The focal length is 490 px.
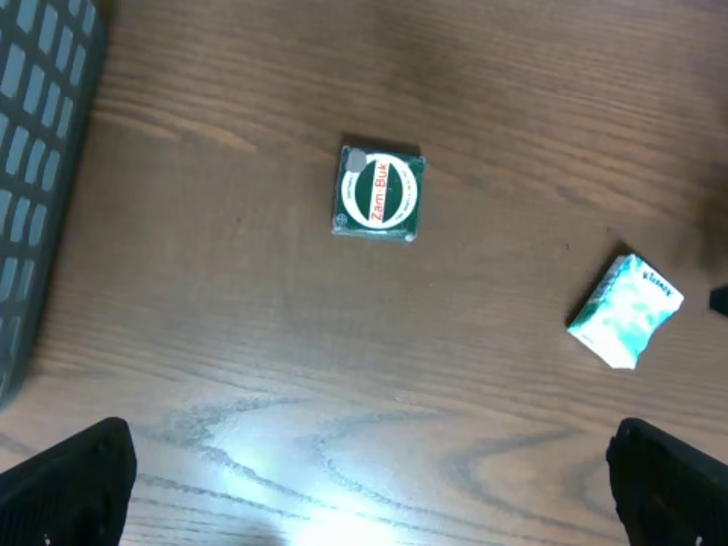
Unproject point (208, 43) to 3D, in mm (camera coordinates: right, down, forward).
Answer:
(-121, -179, 384)

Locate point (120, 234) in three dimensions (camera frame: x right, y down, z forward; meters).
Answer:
(-0.182, -0.029, 0.368)

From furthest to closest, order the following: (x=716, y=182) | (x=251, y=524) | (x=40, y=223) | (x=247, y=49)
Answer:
(x=716, y=182)
(x=247, y=49)
(x=251, y=524)
(x=40, y=223)

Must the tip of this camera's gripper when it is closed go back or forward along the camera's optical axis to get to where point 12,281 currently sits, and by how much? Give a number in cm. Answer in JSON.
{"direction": "forward", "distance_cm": 20.1}

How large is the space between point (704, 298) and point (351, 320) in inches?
11.61

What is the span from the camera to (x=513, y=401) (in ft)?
1.260

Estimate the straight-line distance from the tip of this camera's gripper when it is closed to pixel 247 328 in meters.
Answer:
0.289

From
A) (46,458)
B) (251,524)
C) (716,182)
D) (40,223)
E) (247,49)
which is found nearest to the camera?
(46,458)

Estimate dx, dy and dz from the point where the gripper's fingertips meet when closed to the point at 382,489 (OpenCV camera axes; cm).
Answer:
(1.4, 13.0, 27.6)

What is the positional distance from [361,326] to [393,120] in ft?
0.541

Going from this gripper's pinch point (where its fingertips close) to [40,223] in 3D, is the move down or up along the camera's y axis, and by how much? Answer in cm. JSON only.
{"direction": "up", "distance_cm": 6.6}

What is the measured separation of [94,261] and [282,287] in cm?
14.0

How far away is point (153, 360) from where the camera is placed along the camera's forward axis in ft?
1.193

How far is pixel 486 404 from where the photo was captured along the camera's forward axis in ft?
1.254

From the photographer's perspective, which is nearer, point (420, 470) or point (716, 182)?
point (420, 470)

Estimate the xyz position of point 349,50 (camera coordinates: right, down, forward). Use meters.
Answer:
(-0.012, -0.178, 0.393)

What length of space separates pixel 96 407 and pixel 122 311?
0.234 ft

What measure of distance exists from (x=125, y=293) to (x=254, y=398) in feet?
0.404

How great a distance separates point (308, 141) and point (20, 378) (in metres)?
0.267

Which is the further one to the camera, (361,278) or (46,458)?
(361,278)

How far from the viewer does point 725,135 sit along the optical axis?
417 mm

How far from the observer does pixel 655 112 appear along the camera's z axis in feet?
1.353

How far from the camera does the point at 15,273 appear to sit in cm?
29.9

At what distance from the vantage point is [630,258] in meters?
0.381

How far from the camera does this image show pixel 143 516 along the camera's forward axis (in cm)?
35.5

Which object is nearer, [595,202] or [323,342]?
[323,342]

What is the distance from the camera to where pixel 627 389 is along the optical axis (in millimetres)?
392
